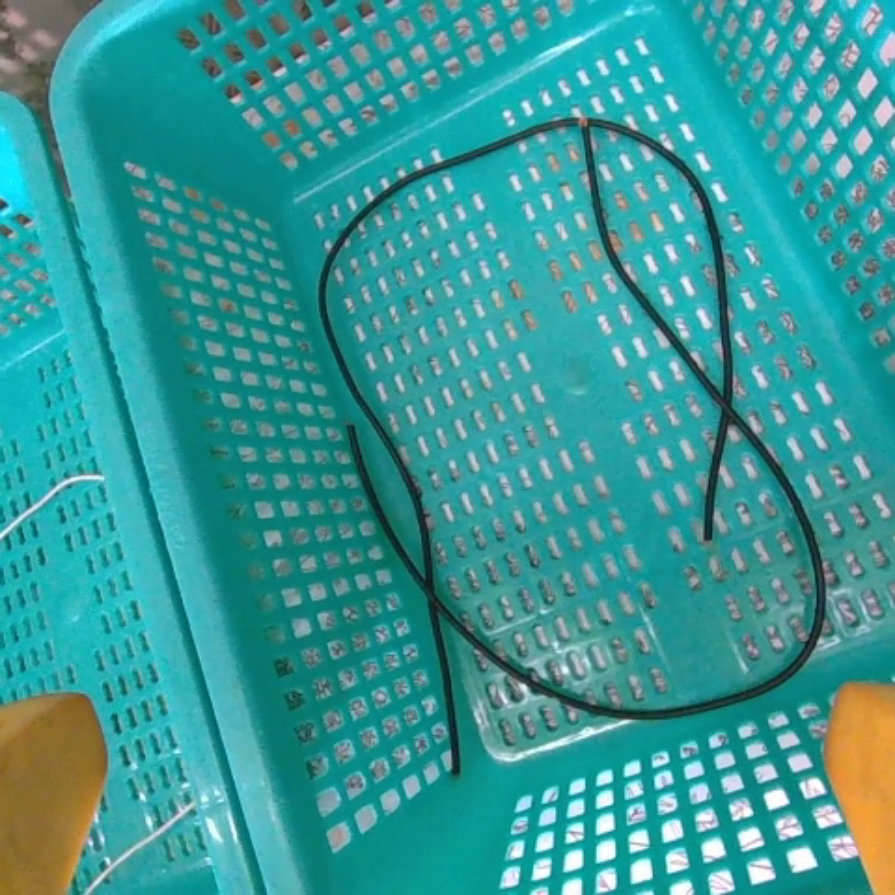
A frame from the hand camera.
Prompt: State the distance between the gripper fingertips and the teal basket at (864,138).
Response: Around 22.4 cm to the teal basket at (864,138).

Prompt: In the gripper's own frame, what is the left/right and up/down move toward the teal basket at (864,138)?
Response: Shift 12.7 cm to the right and 6.4 cm up.

